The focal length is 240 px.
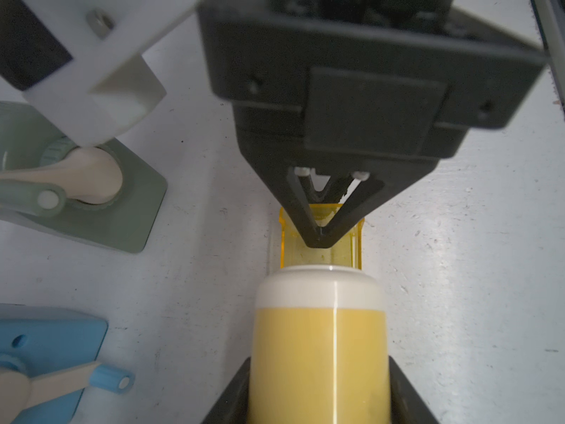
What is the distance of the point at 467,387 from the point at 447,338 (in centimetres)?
2.4

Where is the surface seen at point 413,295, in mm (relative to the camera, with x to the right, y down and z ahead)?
(81, 48, 137)

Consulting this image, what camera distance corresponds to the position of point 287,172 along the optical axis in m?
0.086

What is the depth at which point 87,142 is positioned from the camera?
0.323ft

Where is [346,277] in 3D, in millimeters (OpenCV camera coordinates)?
(21, 20, 72)

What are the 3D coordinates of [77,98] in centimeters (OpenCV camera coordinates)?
(-6.7, -3.4, 8.8)

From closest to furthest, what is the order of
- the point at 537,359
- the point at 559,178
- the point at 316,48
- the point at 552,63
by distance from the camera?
the point at 316,48 → the point at 537,359 → the point at 559,178 → the point at 552,63

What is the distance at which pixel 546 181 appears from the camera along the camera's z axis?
145mm

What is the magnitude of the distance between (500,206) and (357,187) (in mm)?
124

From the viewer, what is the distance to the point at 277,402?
0.212ft

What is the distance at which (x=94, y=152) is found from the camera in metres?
0.132

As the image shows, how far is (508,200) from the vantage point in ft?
0.477

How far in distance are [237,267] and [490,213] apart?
173mm

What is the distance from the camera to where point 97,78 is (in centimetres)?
8.2

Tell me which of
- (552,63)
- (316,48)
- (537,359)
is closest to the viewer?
(316,48)

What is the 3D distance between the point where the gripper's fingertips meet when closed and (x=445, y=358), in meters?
0.091

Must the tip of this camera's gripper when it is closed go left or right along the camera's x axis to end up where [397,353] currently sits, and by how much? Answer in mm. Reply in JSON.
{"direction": "right", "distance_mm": 57}

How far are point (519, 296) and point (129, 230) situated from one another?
0.810 ft

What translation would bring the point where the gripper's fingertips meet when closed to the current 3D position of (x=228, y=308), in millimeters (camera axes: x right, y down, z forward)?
(-44, 4, 64)

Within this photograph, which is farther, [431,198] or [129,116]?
[431,198]

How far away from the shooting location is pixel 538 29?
187 millimetres

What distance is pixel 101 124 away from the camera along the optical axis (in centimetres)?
9.3

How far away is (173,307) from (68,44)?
136 millimetres

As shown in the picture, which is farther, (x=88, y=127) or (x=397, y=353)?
(x=397, y=353)

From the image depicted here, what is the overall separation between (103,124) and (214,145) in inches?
4.43

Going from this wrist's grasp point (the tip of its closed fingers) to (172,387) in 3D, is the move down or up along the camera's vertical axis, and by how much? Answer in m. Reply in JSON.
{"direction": "down", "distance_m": 0.045}
